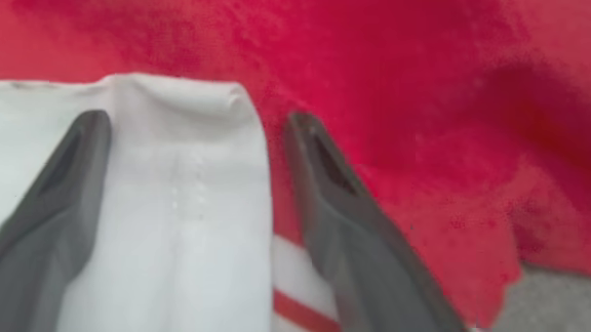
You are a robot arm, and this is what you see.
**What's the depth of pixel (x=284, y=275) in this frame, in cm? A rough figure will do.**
10 cm

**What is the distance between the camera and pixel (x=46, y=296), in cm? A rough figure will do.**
7 cm

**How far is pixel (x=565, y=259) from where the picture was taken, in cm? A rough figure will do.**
11 cm

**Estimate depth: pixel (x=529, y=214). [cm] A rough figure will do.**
11 cm

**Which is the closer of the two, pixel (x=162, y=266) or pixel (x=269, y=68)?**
Pixel (x=162, y=266)

